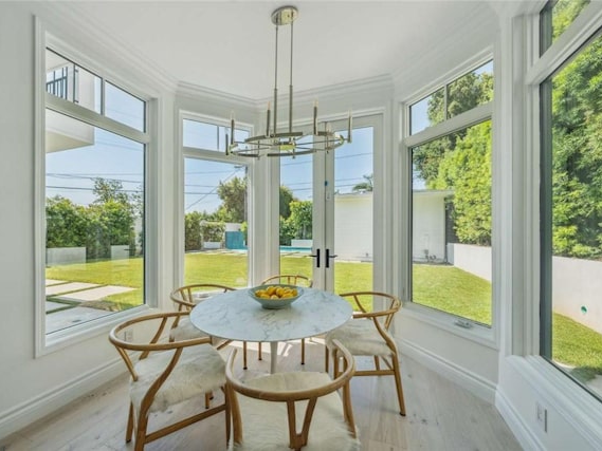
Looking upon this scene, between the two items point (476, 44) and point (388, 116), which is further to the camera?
point (388, 116)

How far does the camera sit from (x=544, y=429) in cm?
151

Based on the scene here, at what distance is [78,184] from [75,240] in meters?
0.47

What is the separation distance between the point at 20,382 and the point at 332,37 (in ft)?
11.1

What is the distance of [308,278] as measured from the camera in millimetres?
3285

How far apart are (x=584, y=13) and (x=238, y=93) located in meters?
3.07

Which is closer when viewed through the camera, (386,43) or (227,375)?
(227,375)

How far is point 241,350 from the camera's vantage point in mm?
3044

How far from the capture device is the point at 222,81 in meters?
3.24

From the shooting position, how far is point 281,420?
1.25 meters

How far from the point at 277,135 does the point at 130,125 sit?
2.02 metres

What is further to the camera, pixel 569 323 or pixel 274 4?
pixel 274 4

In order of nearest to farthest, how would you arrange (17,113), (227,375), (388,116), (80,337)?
(227,375), (17,113), (80,337), (388,116)

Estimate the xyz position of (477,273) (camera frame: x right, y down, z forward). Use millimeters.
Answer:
(1491, 402, 2433)

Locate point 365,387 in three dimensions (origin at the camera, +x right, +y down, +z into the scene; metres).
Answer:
(0.52, 1.32, 2.34)

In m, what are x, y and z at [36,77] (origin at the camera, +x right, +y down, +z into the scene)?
(-1.79, -1.00, 1.96)

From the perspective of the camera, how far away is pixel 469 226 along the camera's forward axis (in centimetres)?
249

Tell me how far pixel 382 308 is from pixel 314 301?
1.40m

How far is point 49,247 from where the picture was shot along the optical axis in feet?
7.07

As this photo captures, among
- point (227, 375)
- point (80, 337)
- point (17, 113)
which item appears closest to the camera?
point (227, 375)

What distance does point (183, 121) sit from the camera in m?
3.41

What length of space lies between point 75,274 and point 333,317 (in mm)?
2131

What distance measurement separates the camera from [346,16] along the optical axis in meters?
2.18
